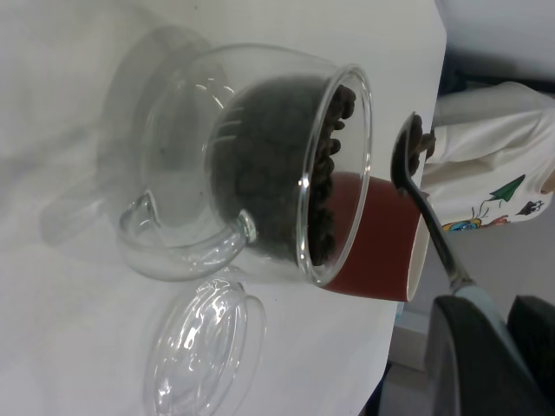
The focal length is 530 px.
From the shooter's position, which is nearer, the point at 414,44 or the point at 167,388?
the point at 167,388

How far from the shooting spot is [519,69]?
39.62 inches

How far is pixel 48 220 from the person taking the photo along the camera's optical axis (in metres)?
0.186

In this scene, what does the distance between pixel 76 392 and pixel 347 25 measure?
0.317 meters

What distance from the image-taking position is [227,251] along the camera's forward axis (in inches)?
7.09

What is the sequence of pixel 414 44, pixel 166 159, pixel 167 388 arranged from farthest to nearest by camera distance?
pixel 414 44 → pixel 167 388 → pixel 166 159

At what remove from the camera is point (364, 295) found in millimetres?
381

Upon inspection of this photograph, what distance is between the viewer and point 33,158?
0.573ft

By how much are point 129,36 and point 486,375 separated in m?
0.173

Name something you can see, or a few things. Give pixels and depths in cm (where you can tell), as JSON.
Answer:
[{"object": "spoon", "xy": [425, 209]}, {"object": "coffee cup", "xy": [252, 156], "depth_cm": 18.3}]

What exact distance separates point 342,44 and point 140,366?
10.98 inches

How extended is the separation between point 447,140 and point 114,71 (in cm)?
92.6

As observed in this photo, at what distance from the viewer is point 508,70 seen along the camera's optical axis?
40.05 inches

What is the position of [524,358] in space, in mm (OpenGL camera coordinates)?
(52, -31, -117)

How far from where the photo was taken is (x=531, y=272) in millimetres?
1610

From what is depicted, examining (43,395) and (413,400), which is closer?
(43,395)

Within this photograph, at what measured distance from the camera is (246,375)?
1.231 feet

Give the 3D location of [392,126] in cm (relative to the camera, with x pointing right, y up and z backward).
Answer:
(12.4, 10.1, -60.5)
